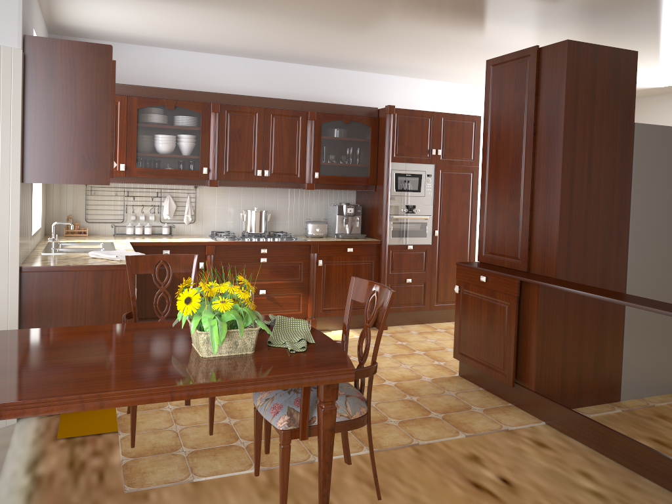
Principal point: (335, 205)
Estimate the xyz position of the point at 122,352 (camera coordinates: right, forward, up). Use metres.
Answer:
(-0.67, 1.81, -0.46)

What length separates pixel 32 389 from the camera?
147 centimetres

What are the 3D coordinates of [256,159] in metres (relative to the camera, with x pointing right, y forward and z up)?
(-0.67, 4.95, 0.39)

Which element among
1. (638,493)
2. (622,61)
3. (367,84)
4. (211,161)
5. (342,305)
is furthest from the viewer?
(367,84)

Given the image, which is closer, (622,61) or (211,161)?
(622,61)

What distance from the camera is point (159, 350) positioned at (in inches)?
72.7

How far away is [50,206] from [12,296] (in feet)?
6.37

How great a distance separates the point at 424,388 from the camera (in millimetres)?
3761

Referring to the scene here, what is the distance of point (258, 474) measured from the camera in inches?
86.0

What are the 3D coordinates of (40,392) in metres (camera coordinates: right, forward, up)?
(-0.74, 1.45, -0.47)

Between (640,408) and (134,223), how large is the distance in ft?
13.3

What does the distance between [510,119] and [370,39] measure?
137 centimetres

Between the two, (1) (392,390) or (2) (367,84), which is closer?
(1) (392,390)

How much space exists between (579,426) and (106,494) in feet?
7.62

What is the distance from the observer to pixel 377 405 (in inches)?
135

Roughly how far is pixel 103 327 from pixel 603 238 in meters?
2.87

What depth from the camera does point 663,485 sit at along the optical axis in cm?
260

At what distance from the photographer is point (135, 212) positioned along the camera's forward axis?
198 inches

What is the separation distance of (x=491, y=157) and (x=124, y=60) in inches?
124

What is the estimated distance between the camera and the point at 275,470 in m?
2.64

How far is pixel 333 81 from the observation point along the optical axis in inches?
224

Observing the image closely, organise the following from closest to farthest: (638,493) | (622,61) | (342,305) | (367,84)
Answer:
(638,493) < (622,61) < (342,305) < (367,84)

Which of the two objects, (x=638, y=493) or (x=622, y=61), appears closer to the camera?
(x=638, y=493)
